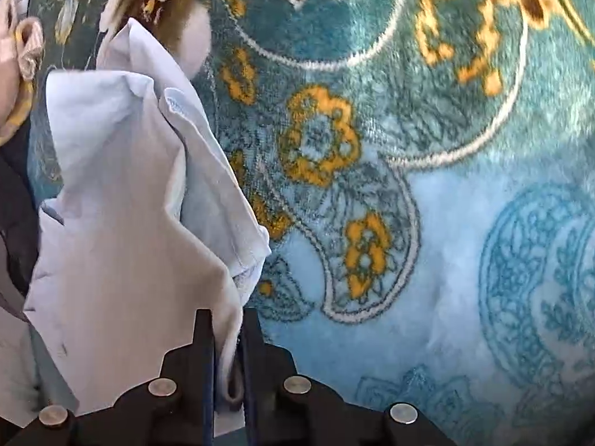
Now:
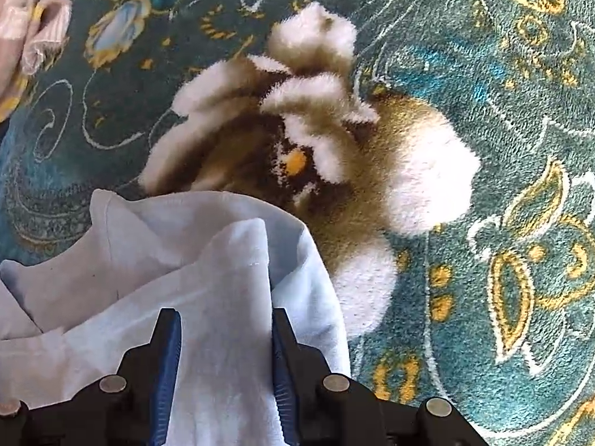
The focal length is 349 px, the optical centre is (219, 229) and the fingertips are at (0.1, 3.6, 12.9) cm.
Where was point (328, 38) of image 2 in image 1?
out of view
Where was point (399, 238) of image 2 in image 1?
out of view
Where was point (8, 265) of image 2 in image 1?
[48, 202]
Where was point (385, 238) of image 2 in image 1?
[196, 1]
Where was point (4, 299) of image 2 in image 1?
[47, 223]
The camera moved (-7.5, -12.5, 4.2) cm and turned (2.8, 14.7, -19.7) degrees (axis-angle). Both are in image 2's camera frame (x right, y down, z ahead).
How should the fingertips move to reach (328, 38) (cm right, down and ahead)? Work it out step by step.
Same point in image 1: out of view, so can't triangulate
Depth ≈ 14.4 cm
Right of the camera ≈ 5.2 cm
Down from the camera ≈ -9.2 cm
Offset = (right, down, depth) - fingertips = (5.2, -9.2, 14.4) - (0.1, 3.6, 12.9) = (5.1, -12.8, 1.5) cm
Between the fingers? no
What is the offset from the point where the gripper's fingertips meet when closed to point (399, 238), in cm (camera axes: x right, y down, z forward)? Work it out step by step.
Same point in image 1: out of view, so can't triangulate
Depth ≈ 11.8 cm
Right of the camera ≈ 6.7 cm
Down from the camera ≈ 0.4 cm
Offset = (right, down, depth) - fingertips = (6.7, 0.4, 11.8) - (0.1, 3.6, 12.9) = (6.6, -3.2, -1.1) cm
Between the fingers? no
